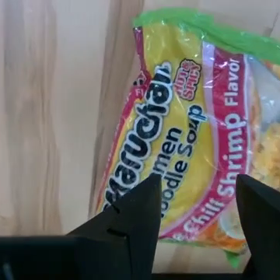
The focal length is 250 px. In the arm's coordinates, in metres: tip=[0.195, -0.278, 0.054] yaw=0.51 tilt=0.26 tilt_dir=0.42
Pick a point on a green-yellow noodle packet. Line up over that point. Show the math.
Green-yellow noodle packet: pixel (227, 133)
Where the gripper would land: (188, 170)
Offset right in the picture ≈ 0.017 m
Offset up in the picture ≈ 0.019 m
Picture right, in the arm's axes = (cos(yaw), sin(yaw)) = (cos(0.51), sin(0.51)) = (0.873, 0.488)
Picture up, in the arm's axes = (-sin(yaw), cos(yaw)) = (-0.488, 0.873)
Move = offset right · picture right + offset up · picture up = 0.017 · (0.873, 0.488) + 0.019 · (-0.488, 0.873) = (0.006, 0.025) m
Goal = tip + move = (0.195, -0.278) + (0.006, 0.025) = (0.201, -0.253) m
Length of the move = √(0.006² + 0.025²) = 0.026 m
Already lined up (within 0.02 m)? 0.026 ≥ 0.02, so no
